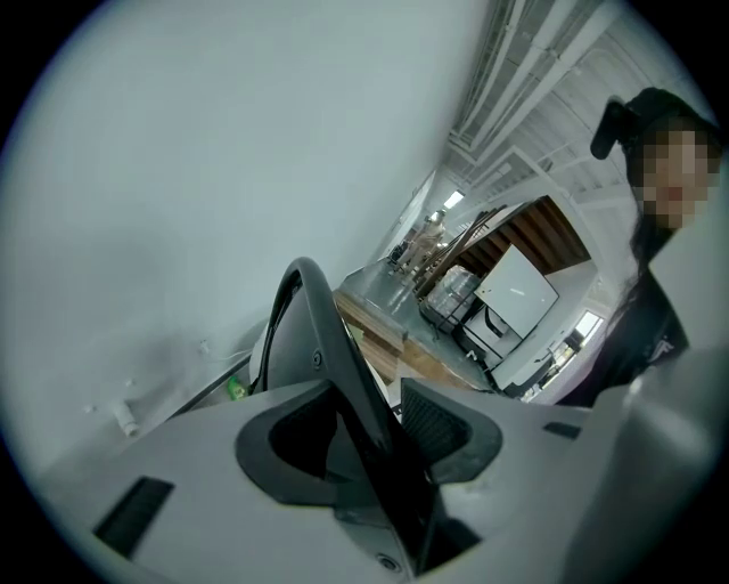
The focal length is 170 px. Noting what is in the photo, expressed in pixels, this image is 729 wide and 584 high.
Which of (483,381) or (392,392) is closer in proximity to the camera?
(392,392)

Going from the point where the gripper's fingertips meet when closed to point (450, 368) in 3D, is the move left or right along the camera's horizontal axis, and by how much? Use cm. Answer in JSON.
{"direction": "right", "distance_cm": 101.6}

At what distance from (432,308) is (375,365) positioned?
1.762 meters

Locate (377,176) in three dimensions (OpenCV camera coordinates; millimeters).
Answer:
(61, -734, 940)

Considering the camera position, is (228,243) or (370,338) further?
(370,338)

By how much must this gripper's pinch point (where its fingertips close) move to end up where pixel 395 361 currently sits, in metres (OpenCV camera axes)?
(0.290, 0.648, 1.647)

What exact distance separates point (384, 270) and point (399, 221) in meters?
1.322

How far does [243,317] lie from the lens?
2.089 ft

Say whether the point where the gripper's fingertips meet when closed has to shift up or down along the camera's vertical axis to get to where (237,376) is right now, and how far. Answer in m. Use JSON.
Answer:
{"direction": "down", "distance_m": 0.409}

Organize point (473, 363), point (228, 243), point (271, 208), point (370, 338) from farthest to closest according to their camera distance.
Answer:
1. point (473, 363)
2. point (370, 338)
3. point (271, 208)
4. point (228, 243)

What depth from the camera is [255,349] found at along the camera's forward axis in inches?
25.37

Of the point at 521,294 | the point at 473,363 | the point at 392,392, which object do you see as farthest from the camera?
the point at 473,363

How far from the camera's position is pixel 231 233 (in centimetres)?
37.1

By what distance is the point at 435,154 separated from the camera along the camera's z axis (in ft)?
5.909

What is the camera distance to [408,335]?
197.0 centimetres

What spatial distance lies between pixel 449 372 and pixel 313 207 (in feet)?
7.231

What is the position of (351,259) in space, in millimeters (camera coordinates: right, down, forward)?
(-170, -372, 1767)

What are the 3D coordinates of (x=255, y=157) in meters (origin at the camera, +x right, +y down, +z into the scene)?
(-0.257, -0.315, 0.292)

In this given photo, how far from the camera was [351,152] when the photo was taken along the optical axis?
572mm

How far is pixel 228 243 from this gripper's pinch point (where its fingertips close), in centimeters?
50.6

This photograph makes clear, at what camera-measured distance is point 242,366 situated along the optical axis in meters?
0.842

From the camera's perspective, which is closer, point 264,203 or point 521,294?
point 264,203

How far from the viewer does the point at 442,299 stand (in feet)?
9.192

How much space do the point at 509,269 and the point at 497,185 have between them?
1.515 m

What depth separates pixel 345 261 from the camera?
162.3 centimetres

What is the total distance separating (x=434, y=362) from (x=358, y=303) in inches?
45.46

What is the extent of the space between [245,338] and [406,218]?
331.9 cm
